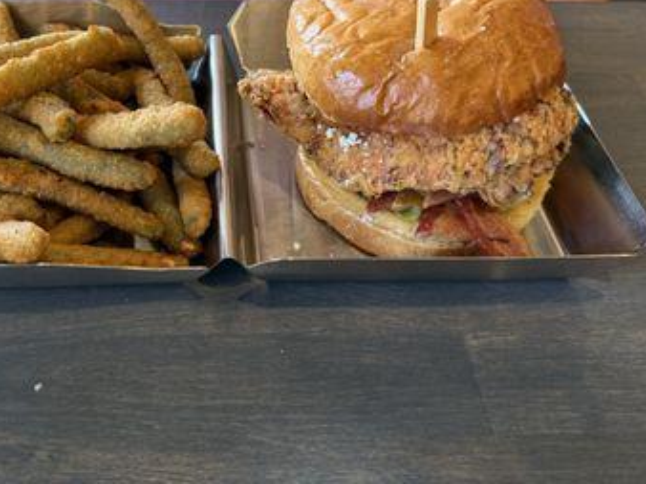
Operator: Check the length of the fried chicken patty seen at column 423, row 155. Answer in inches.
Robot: 5.1 in.
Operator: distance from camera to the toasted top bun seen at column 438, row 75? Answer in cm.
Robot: 39.9 cm.
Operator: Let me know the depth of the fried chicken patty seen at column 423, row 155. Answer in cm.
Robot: 41.1 cm.
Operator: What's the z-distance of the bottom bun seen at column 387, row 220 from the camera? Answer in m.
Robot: 0.429 m.
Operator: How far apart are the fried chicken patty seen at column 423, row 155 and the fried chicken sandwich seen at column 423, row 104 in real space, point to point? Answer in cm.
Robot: 2.4 cm.
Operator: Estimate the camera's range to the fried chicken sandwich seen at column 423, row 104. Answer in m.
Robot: 0.399 m.
